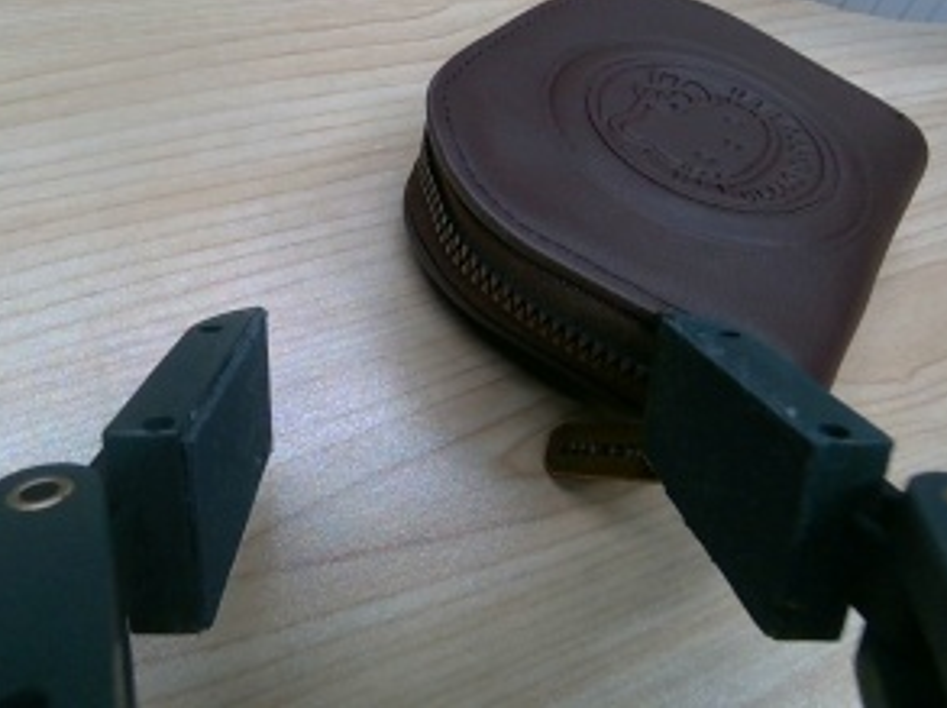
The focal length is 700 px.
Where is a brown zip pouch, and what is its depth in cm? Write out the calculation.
Pixel: (664, 172)
Edges: (431, 92), (865, 309)
Size in pixels = sqrt((865 - 431)^2 + (309 - 92)^2) = 485 px
Physical size: about 8.6 cm
Distance = focal length * physical size / size in pixels = 700 * 8.6 / 485 = 12.4 cm
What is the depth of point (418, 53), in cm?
18.6
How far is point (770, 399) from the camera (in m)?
0.072
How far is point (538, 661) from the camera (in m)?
0.108
